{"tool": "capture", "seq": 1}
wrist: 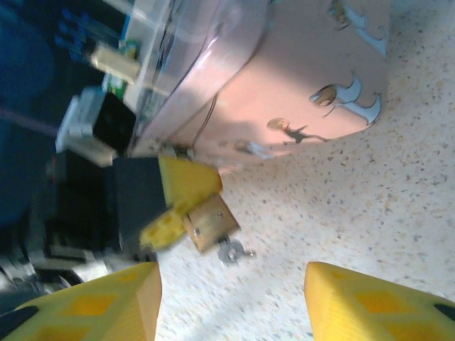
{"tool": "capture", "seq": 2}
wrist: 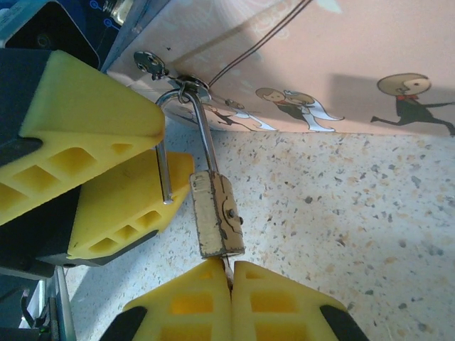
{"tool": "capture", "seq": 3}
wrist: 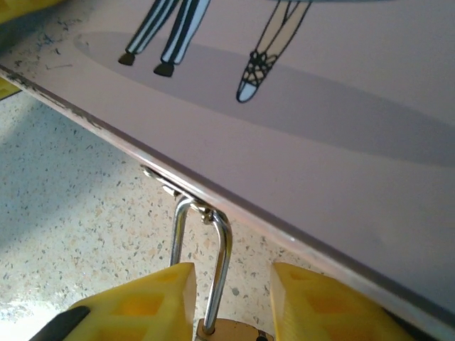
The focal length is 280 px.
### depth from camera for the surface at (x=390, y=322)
57 mm.

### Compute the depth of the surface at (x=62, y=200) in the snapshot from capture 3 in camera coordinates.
206 mm.

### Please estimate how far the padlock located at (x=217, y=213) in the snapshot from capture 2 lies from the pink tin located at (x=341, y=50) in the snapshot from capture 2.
55 mm.

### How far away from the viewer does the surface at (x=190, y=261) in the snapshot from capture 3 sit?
145 mm.

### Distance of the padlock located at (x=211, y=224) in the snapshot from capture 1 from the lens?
170 mm.

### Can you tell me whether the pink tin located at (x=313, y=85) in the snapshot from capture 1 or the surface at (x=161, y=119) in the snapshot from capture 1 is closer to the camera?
The pink tin located at (x=313, y=85) in the snapshot from capture 1.

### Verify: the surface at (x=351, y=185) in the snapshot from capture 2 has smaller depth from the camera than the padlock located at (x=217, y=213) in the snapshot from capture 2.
No.

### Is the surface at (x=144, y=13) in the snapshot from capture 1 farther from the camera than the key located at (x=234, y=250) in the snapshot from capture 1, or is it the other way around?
The surface at (x=144, y=13) in the snapshot from capture 1.

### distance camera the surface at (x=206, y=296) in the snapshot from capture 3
137 mm.

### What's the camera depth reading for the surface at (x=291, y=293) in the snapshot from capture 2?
70 mm.

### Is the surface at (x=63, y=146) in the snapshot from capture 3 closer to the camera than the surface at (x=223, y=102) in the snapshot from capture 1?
No.

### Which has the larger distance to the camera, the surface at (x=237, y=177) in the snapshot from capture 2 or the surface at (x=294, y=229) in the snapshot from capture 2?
The surface at (x=237, y=177) in the snapshot from capture 2.

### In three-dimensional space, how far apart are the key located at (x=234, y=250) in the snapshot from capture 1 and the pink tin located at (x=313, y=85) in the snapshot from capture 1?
101 mm.

